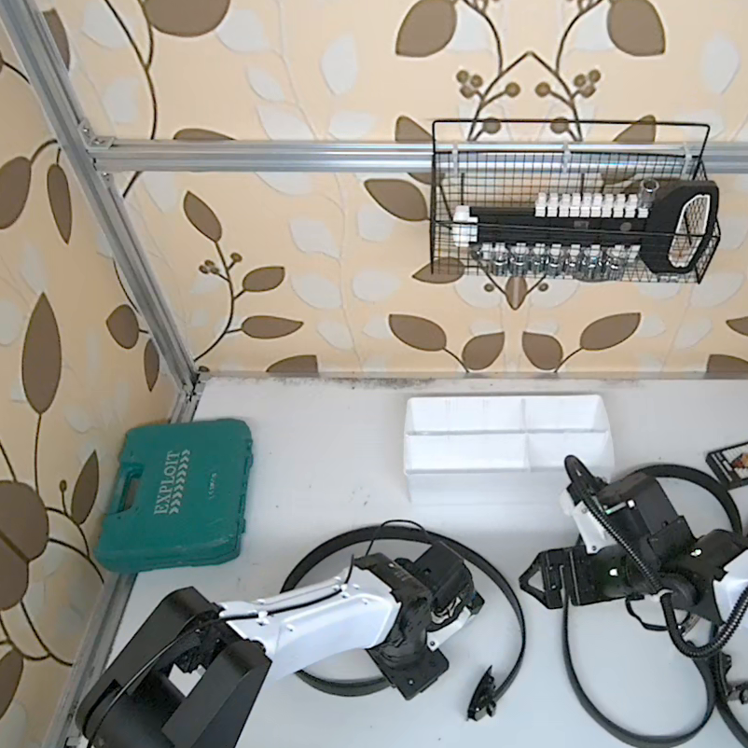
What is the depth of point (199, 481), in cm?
101.9
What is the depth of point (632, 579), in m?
0.722
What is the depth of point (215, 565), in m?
0.985
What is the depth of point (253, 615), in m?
0.511
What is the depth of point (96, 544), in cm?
98.2
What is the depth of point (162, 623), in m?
0.481
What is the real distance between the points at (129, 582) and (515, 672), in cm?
57.4
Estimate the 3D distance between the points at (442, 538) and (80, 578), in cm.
50.5
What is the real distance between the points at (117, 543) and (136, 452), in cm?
15.4
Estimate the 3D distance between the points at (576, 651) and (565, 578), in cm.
18.6
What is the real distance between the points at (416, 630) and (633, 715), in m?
0.343
